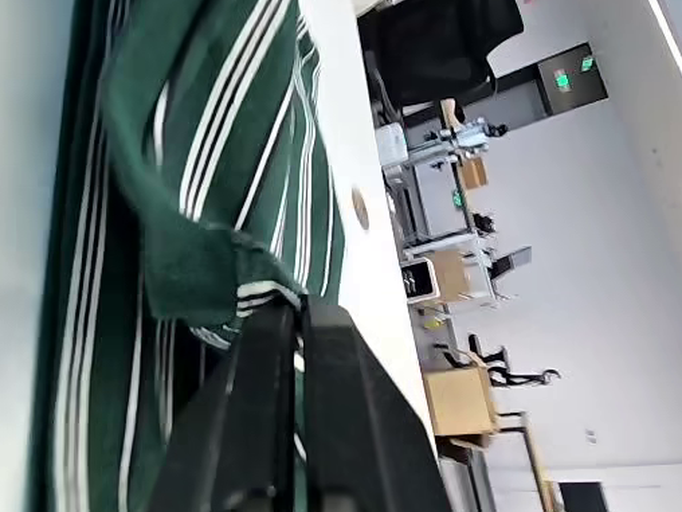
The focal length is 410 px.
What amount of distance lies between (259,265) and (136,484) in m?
0.074

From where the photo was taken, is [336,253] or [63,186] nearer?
[63,186]

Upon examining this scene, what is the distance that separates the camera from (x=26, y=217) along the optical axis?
0.368 ft

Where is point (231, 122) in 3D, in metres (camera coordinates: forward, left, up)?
(0.136, 0.037, 0.045)

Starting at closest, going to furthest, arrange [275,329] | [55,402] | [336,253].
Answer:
[275,329], [55,402], [336,253]

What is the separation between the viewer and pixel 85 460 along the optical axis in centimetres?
10.8

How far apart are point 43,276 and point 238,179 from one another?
0.213ft

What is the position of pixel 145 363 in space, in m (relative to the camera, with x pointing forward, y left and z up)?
(0.120, 0.059, -0.033)

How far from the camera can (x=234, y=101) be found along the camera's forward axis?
13.6 cm

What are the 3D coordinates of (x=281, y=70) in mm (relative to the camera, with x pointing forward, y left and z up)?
(149, 22, 68)

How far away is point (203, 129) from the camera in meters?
0.129

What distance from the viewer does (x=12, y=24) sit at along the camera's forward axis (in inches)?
4.75

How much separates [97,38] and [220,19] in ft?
0.159

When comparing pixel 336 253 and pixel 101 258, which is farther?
pixel 336 253

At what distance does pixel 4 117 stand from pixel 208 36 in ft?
0.214

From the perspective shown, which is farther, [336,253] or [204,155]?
[336,253]

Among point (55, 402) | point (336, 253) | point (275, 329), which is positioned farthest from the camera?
point (336, 253)

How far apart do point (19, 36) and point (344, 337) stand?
0.459 ft

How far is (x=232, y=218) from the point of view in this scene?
13.6cm

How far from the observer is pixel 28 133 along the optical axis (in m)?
0.118

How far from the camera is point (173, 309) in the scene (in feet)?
0.379

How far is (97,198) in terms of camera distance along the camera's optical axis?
12.3cm

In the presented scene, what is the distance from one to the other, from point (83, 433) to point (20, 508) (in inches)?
0.83
